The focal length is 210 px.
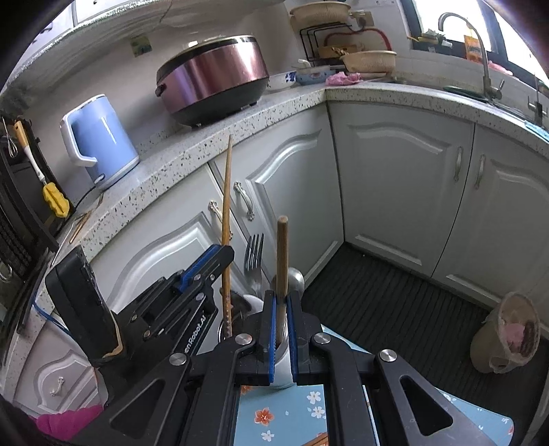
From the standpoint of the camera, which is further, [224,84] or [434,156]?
[434,156]

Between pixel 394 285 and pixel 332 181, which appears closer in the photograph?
pixel 332 181

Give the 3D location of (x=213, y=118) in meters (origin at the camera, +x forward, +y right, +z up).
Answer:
(0.466, -0.164, 0.328)

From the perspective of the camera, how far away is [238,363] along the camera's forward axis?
0.219 ft

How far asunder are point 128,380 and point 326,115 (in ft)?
2.428

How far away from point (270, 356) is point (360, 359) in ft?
0.111

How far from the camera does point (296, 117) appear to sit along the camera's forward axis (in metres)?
0.493

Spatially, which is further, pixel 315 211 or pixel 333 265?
pixel 333 265

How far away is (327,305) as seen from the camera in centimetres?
85.7

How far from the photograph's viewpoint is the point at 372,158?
0.598 metres

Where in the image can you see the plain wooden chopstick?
(282, 254)

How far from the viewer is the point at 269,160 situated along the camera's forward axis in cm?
49.1

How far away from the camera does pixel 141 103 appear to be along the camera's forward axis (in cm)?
52.4

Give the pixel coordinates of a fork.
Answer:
(254, 261)

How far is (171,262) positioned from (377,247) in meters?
0.806

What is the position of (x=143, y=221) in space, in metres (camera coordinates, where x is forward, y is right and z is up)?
(0.323, -0.236, 0.040)

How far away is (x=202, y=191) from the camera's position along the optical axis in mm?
394

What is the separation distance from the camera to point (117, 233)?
289 millimetres

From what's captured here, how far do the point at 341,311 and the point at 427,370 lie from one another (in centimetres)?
45.4
